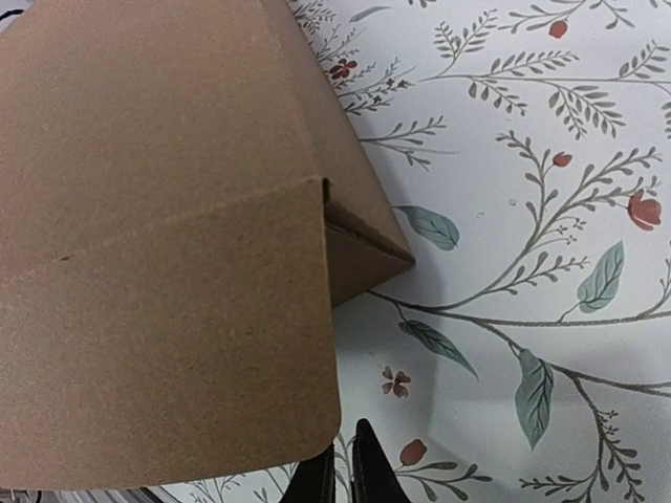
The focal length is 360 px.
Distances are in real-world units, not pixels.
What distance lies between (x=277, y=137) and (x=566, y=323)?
0.10 meters

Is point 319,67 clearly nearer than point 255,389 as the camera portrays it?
No

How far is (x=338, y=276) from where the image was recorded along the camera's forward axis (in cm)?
10.4

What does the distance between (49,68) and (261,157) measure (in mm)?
104

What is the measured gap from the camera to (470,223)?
113 mm

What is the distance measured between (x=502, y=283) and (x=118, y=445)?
11.5 centimetres

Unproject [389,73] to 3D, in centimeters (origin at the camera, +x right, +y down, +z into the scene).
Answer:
(2.3, -7.8, 14.5)

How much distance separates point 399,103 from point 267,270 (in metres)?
0.10

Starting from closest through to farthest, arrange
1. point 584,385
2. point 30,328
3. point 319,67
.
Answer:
1. point 30,328
2. point 584,385
3. point 319,67

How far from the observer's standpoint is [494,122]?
0.12 m

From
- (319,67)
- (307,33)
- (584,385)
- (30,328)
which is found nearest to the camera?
(30,328)

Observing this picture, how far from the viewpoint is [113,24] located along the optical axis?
0.10 metres

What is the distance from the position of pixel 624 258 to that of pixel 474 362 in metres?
0.06

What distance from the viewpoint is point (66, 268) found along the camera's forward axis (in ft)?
0.21

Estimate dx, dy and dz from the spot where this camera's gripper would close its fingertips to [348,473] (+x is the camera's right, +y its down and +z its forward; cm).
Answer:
(0.1, -0.3, -2.5)

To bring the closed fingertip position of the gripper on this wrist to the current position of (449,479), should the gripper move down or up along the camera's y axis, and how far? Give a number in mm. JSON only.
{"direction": "down", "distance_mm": 22}

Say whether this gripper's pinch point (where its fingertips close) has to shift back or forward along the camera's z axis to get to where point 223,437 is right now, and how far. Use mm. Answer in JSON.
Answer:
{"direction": "back", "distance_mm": 26}

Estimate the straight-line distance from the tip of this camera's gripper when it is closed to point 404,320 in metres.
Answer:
0.04

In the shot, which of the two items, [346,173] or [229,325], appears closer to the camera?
[229,325]

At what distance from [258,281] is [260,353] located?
15 millimetres

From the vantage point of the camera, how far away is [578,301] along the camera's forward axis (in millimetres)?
89

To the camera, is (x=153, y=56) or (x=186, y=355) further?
(x=153, y=56)

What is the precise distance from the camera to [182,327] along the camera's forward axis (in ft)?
0.22

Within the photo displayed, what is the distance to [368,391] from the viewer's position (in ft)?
0.39

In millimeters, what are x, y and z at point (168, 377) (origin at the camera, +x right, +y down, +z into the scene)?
(-35, 27, 66)

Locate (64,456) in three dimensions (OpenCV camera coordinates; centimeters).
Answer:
(-6.9, 5.3, 6.2)

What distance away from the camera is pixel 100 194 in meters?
0.07
